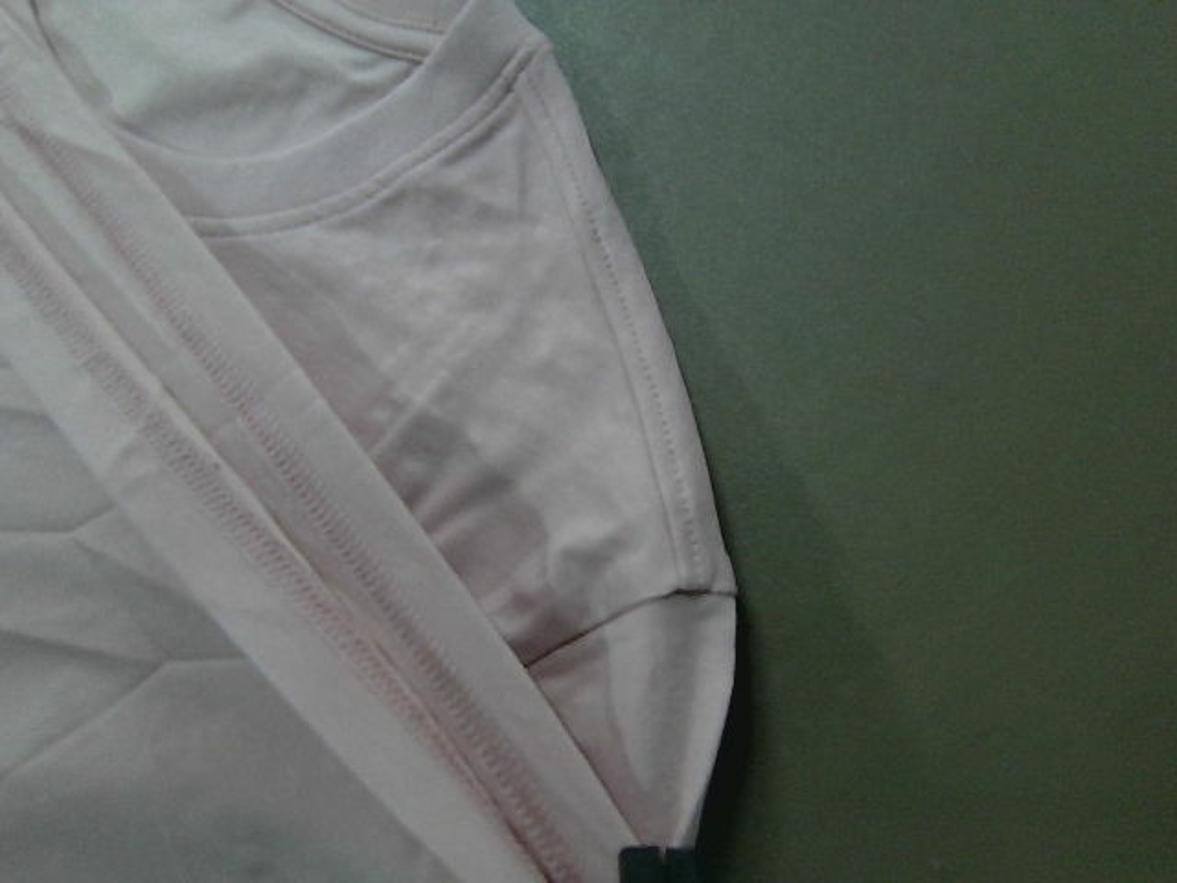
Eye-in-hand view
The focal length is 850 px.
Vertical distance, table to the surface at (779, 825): 0.0 centimeters
